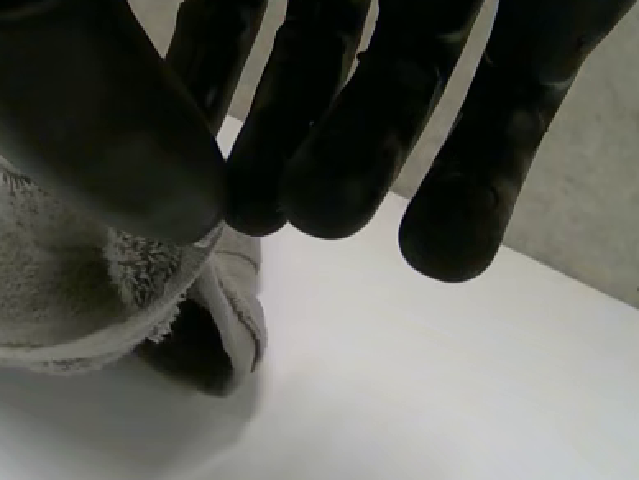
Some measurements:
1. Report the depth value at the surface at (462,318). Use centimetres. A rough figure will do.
Somewhere near 52 centimetres.
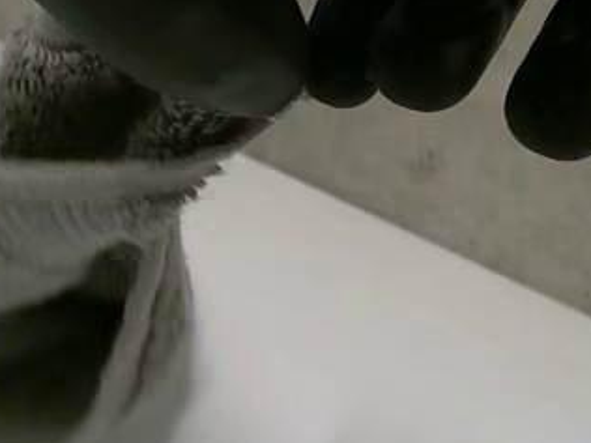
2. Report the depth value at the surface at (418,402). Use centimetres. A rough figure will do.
Somewhere near 50 centimetres.
